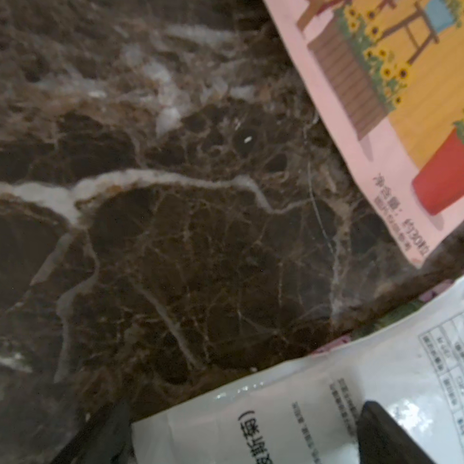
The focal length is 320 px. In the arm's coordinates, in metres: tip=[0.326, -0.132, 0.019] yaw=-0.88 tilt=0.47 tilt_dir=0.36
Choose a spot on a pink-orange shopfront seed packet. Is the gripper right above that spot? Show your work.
Pink-orange shopfront seed packet: at (454, 53)
Where the gripper would land: (238, 421)
Offset right in the image ≈ 0.071 m
Offset up in the image ≈ 0.106 m
Image right, in the arm's axes = (cos(yaw), sin(yaw)) = (cos(-0.88), sin(-0.88)) = (0.637, -0.771)
Image up, in the arm's axes = (-sin(yaw), cos(yaw)) = (0.771, 0.637)
Move = offset right × image right + offset up × image up = 0.071 × (0.637, -0.771) + 0.106 × (0.771, 0.637) = (0.127, 0.013) m
Goal = tip + move = (0.326, -0.132) + (0.127, 0.013) = (0.453, -0.119) m
Distance to move = √(0.127² + 0.013²) = 0.128 m
Lined up (within 0.02 m)? 0.128 ≥ 0.02, so no
